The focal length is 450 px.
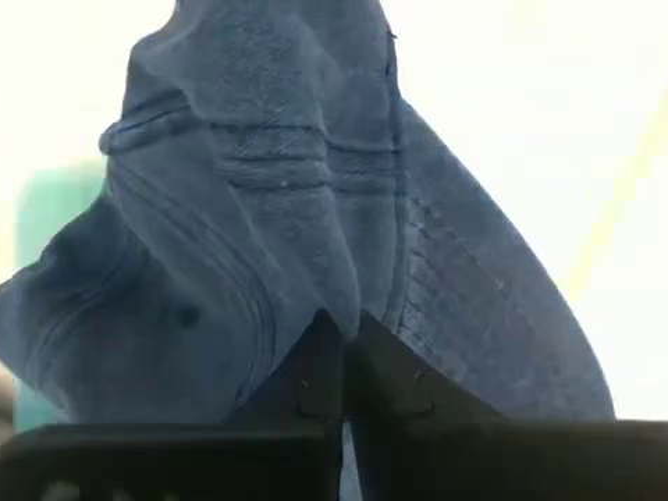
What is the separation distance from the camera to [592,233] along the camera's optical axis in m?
0.333

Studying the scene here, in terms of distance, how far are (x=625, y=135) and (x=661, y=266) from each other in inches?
4.10

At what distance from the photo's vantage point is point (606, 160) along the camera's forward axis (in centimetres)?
32.0

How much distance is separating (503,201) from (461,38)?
109 millimetres

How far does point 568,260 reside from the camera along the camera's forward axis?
1.100 ft

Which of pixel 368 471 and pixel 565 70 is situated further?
pixel 565 70

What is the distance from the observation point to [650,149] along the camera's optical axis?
0.323 meters

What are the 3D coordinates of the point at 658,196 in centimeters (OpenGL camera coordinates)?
(22.8, 3.8, -33.3)

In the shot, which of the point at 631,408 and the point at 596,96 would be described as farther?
the point at 631,408

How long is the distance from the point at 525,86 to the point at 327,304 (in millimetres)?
261

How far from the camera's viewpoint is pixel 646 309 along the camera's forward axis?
35.5cm

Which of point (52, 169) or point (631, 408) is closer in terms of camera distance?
point (52, 169)

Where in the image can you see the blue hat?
(290,209)

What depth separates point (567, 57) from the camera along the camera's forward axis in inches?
11.74

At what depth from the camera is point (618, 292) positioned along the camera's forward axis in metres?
0.348

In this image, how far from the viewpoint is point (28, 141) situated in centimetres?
26.4

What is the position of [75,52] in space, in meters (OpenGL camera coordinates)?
(-0.153, 0.118, -0.255)

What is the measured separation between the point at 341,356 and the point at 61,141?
26.6 cm
